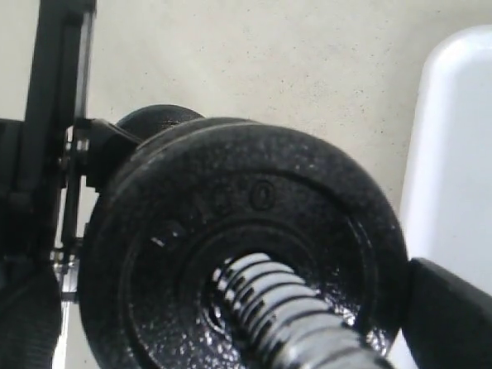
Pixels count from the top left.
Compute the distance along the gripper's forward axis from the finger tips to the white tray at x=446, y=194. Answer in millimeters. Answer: 142 millimeters
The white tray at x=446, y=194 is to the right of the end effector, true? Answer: yep
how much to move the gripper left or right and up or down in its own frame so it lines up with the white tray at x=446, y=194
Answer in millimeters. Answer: right: 142 millimeters, down: 28 millimeters
